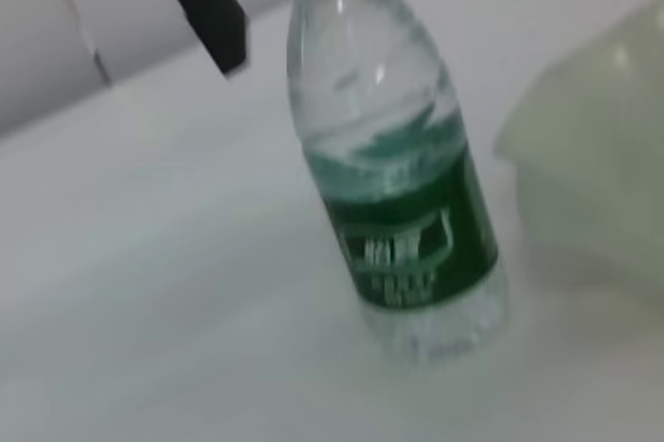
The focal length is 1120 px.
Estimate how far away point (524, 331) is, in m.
0.44
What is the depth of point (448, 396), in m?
0.43
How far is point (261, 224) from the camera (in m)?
0.59
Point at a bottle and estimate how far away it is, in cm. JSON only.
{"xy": [374, 102], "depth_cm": 38.7}
